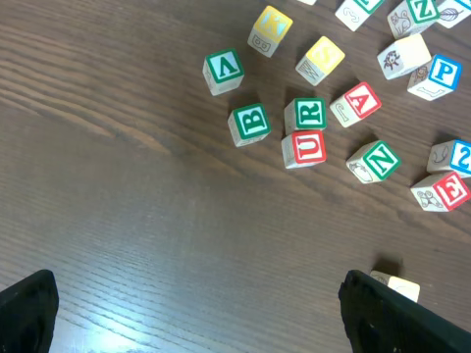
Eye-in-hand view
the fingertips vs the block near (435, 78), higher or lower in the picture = lower
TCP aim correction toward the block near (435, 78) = 0.237 metres to the right and 0.022 metres up
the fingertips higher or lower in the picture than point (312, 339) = higher
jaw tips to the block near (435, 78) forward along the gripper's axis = 0.255 metres
